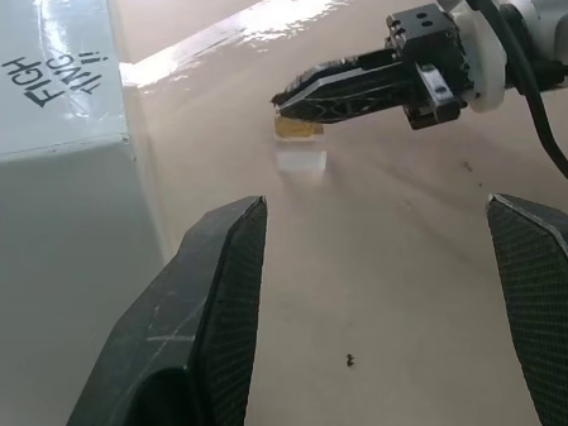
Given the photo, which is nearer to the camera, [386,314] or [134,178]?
[134,178]

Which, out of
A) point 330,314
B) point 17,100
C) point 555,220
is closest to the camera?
point 555,220

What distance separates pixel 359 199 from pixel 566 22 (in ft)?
0.465

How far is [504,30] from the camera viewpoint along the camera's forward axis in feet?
0.728

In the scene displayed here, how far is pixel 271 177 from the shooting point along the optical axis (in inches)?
11.32

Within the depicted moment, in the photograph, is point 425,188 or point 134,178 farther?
point 425,188

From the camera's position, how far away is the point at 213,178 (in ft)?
0.940

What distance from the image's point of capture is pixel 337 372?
217 mm

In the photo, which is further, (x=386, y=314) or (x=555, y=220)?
(x=386, y=314)

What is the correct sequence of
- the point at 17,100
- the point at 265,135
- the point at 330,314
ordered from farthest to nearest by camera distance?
the point at 265,135
the point at 330,314
the point at 17,100

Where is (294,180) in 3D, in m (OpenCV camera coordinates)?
(0.006, -0.020, 0.287)

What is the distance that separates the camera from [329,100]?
0.890 ft

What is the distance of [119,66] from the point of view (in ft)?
0.392

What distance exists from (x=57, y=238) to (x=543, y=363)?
0.109 m

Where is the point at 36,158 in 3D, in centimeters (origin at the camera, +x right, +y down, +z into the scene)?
(-5.2, -1.2, 10.7)

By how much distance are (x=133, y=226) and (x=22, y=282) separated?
3.1cm

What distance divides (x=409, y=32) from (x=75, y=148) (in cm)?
18.7

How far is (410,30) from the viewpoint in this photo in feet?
0.790

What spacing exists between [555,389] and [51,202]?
0.355 feet

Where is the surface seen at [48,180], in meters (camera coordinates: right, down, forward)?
(-0.051, -0.007, 0.112)

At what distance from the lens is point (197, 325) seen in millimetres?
64

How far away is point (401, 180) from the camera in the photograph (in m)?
0.288

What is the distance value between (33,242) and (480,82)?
21.8cm
